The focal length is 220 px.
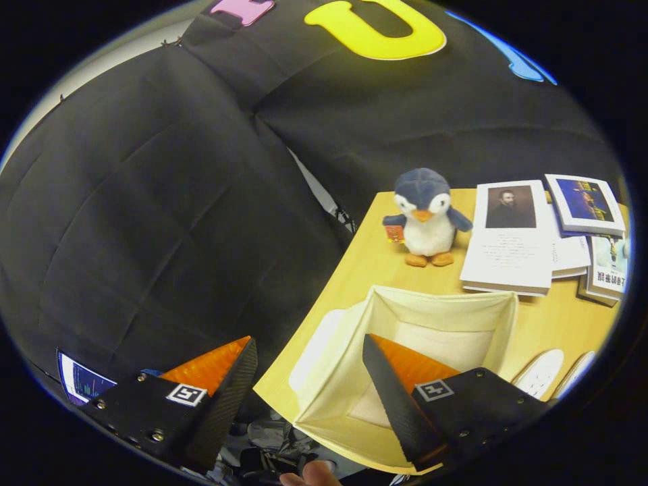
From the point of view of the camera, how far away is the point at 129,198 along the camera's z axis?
1.618ft

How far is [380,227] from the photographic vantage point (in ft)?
2.174

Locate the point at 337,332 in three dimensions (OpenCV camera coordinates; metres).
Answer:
(0.033, 0.233, 0.467)

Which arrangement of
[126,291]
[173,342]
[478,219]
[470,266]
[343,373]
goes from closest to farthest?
[343,373] → [470,266] → [478,219] → [126,291] → [173,342]

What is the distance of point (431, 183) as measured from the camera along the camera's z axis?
32.3 cm

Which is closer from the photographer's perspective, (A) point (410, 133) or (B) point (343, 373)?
(B) point (343, 373)

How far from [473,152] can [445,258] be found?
1.204 ft

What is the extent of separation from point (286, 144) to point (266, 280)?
2.186ft

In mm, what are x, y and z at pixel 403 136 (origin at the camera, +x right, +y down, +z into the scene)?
(245, -373, 571)

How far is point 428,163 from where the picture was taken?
60.2 centimetres

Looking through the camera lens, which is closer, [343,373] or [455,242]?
[343,373]

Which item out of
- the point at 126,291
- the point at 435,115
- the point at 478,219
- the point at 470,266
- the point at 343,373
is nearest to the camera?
the point at 343,373

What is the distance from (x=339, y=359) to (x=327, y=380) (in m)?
0.035

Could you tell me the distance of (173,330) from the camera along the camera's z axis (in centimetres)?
61.7

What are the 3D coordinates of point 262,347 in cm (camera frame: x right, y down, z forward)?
(-27.0, 53.9, 87.0)

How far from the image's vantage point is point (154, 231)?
22.62 inches

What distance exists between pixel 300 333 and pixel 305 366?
112 mm

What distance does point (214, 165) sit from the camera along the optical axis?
697 mm

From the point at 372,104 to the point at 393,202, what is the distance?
1.236ft

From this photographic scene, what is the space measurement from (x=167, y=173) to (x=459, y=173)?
3.088 feet

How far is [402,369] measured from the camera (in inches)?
3.49

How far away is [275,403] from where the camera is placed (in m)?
0.391

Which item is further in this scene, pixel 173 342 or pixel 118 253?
pixel 173 342
